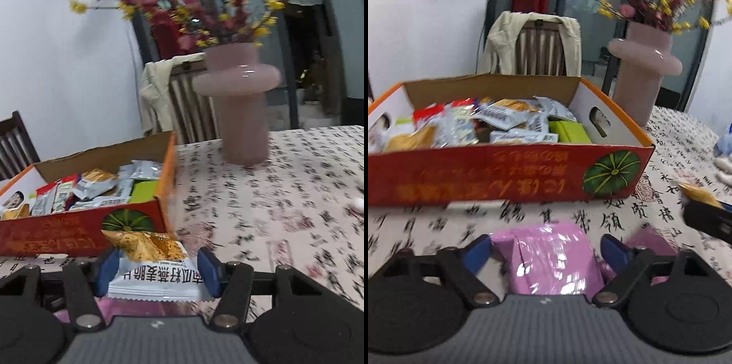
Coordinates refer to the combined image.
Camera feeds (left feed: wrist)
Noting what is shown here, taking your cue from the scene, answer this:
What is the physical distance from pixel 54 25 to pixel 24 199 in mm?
1674

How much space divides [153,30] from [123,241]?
4.233 feet

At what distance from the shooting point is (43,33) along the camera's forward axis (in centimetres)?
118.0

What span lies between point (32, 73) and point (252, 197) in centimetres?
144.3

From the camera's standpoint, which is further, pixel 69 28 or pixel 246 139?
pixel 69 28

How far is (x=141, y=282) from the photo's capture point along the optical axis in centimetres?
11.0

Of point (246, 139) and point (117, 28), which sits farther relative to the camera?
point (117, 28)

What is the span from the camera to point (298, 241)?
20.8cm

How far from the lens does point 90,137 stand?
1.69 metres

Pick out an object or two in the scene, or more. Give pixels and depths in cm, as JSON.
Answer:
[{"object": "white-and-orange crinkly foil snack packet", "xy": [151, 266], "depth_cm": 11.6}]

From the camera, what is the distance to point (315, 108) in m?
2.71

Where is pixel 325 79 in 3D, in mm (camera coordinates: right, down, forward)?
(2087, -1490, 2669)

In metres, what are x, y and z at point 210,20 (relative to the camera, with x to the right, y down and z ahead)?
(0.050, -0.244, 0.292)

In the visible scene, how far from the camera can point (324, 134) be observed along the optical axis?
1.420ft

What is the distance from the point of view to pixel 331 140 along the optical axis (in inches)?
15.74

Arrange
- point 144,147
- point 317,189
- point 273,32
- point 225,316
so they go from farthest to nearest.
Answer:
point 273,32 > point 144,147 > point 317,189 > point 225,316

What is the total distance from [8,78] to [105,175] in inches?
43.93

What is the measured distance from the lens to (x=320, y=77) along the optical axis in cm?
271.6
